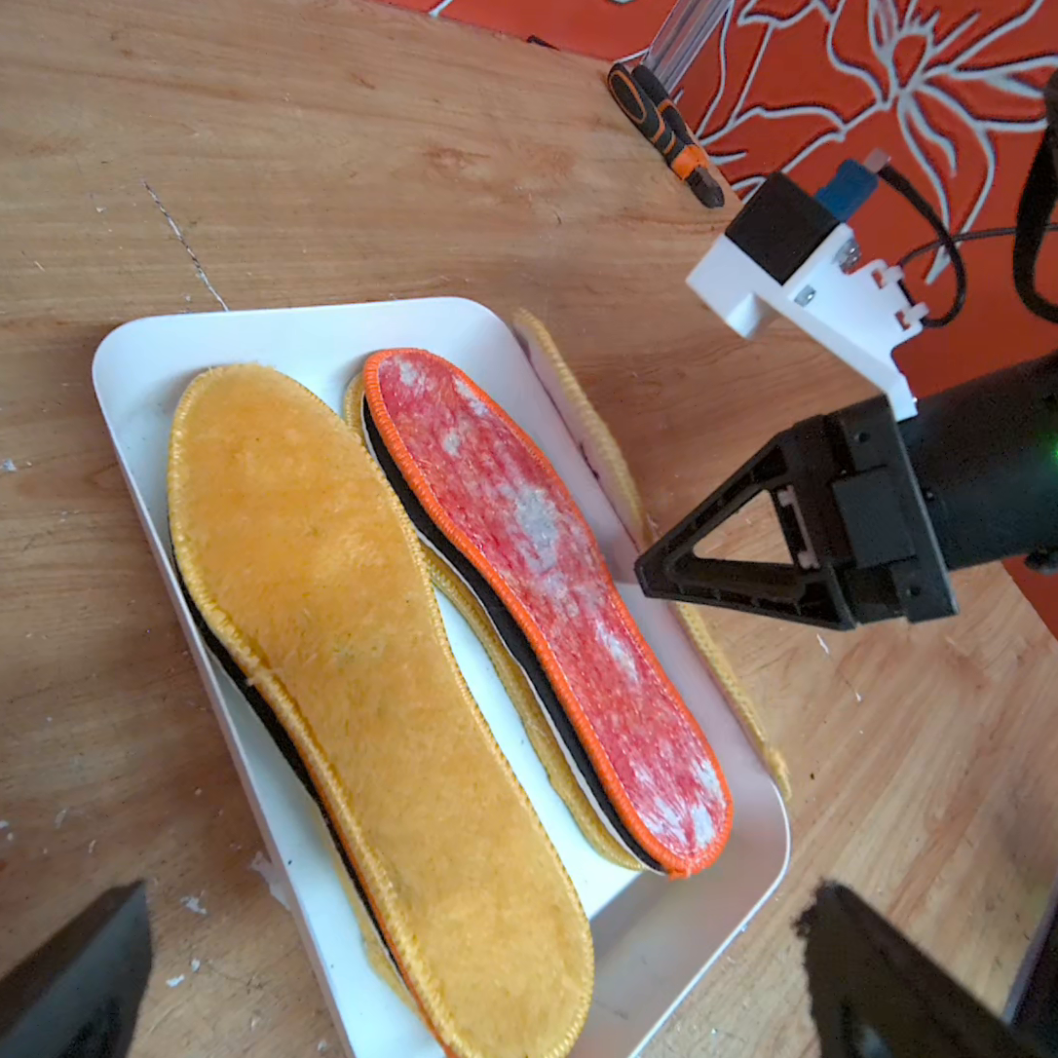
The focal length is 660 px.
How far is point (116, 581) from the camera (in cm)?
22.4
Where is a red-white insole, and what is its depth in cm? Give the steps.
Location: (553, 608)
Edge pixels: (400, 350), (702, 871)
Apparent size = √((702 - 400)² + (871 - 350)²) = 602 px
Real size ≈ 23.6 cm
Depth = focal length × real size / apparent size = 660 × 23.6 / 602 = 25.9 cm
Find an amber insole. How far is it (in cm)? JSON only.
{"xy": [353, 635], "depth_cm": 21.4}
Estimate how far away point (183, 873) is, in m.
0.196
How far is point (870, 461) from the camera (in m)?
0.205
